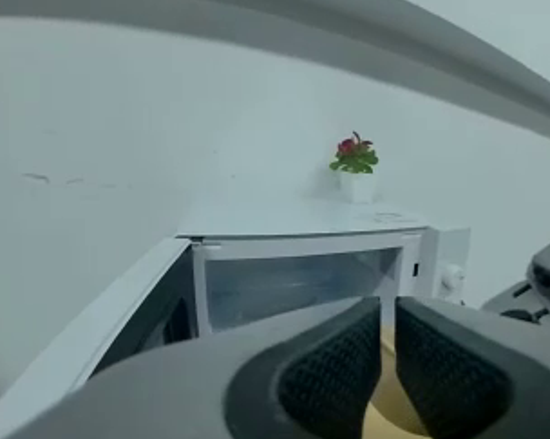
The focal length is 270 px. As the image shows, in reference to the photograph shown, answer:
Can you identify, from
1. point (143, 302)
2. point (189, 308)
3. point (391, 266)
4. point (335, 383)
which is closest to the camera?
point (335, 383)

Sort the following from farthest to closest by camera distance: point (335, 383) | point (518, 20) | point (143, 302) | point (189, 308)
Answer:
1. point (518, 20)
2. point (189, 308)
3. point (143, 302)
4. point (335, 383)

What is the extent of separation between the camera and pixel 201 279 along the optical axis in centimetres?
34.4

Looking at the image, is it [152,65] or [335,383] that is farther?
[152,65]

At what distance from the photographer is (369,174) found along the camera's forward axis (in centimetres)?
56.6

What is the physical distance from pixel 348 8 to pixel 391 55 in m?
0.190

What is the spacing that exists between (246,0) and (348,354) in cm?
74.0

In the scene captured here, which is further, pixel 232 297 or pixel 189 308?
pixel 232 297

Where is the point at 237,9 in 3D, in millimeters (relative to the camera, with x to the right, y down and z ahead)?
(-126, -483, 560)

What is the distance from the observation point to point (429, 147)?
2.321ft

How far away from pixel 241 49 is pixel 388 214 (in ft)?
1.643

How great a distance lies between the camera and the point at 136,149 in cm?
61.2

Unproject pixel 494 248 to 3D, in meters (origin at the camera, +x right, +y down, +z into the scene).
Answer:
(0.825, 0.158, 0.842)

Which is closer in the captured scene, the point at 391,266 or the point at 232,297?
the point at 391,266

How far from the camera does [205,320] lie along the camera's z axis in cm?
35.9

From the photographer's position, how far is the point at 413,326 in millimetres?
91

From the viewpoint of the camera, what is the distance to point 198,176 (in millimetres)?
642

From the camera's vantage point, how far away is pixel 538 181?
82.9 cm

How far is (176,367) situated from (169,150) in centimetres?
61.7

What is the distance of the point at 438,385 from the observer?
0.243 ft

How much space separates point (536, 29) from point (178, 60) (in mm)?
1179

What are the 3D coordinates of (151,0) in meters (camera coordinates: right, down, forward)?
(-0.333, -0.472, 0.534)

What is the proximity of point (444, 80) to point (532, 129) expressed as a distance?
1.915ft
